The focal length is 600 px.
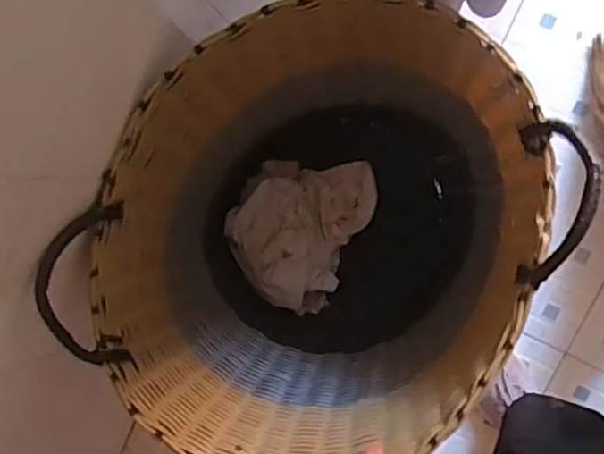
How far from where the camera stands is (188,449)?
57.3cm

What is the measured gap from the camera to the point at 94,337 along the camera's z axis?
1.864 ft

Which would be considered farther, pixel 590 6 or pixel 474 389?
pixel 590 6

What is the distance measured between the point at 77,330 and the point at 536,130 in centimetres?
45.4

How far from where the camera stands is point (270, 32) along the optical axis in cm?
55.5

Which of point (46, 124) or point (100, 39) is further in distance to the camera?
point (100, 39)

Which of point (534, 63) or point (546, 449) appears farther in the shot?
point (534, 63)

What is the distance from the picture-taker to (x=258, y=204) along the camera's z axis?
904mm

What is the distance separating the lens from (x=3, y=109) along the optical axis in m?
0.523

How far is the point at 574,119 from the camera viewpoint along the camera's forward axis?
36.75 inches

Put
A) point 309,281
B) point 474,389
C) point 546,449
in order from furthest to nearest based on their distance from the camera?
point 309,281 → point 546,449 → point 474,389

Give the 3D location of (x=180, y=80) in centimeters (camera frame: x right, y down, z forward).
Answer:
(-11.6, -13.9, 56.8)

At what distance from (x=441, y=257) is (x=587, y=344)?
10.48 inches

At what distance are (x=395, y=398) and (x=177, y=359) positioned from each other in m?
0.252

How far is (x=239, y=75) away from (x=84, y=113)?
0.542ft

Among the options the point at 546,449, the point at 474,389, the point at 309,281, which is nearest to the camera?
the point at 474,389

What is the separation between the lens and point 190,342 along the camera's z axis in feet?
2.403

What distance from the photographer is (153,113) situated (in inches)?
22.39

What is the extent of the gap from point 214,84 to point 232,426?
14.36 inches

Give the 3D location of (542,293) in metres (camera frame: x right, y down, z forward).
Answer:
(0.381, 0.106, 0.952)

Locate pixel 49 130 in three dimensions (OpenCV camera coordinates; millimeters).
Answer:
(-243, -92, 568)

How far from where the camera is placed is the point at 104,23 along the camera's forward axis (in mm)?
654

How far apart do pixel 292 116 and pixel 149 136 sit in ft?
0.884
